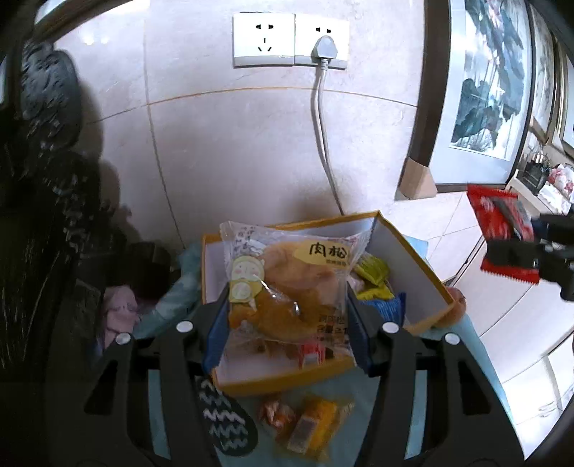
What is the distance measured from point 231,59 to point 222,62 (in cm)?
1.4

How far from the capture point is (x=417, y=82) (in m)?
0.295

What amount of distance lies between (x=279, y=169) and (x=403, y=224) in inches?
14.91

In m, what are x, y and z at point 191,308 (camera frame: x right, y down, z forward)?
(-0.160, 0.132, 0.328)

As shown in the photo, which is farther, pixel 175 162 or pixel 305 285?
pixel 175 162

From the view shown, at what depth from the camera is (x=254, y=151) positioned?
0.326 meters

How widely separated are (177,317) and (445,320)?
0.451 m

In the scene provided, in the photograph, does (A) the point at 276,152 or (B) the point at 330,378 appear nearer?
(B) the point at 330,378

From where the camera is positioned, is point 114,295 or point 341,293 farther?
point 114,295

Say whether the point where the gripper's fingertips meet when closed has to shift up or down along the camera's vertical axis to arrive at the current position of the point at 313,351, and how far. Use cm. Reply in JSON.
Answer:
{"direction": "down", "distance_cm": 11.7}

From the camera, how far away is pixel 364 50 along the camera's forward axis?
249mm

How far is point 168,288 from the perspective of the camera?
34.5 cm

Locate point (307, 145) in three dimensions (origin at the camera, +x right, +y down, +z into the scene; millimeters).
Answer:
(35, -138, 342)

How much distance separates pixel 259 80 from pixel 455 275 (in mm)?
1338

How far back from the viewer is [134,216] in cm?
33.3

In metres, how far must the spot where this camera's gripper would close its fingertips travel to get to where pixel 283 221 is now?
0.299

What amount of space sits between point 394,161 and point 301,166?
0.669ft

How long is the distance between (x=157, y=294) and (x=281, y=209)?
0.286 meters

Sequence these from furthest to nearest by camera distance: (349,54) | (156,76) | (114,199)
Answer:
(114,199) > (349,54) > (156,76)

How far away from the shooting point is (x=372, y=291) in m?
0.321

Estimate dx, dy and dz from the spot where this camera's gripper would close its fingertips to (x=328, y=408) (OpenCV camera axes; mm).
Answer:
(54, 194, 79)

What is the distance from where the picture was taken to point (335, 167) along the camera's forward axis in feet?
1.249

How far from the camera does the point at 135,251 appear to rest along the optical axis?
0.297 m

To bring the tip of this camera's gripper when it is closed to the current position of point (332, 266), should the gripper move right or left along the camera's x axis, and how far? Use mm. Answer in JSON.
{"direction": "right", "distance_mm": 20}

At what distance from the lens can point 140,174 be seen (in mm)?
292

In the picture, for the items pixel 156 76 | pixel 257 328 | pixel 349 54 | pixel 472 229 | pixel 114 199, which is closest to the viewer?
pixel 257 328

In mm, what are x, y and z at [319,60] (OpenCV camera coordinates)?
(48, -246, 249)
